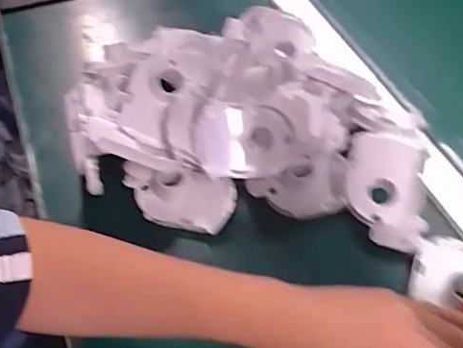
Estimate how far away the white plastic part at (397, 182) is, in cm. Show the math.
Edges: (387, 133), (388, 248)
Physical span ~ 10.2 cm
Span in the image = sqrt((388 - 387)**2 + (248 - 133)**2) = 115 px
Focal length ~ 540 px
Depth = focal length * physical span / span in the image = 540 * 10.2 / 115 = 47.9 cm
